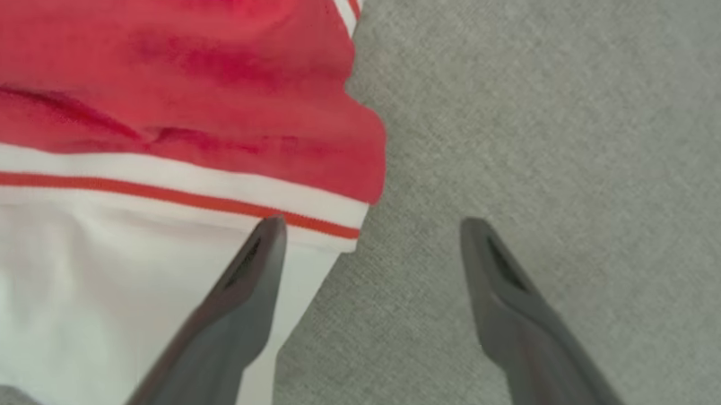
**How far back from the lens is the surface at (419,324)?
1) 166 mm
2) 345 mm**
1

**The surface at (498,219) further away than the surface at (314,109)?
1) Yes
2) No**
1

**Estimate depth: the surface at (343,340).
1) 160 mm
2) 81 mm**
1

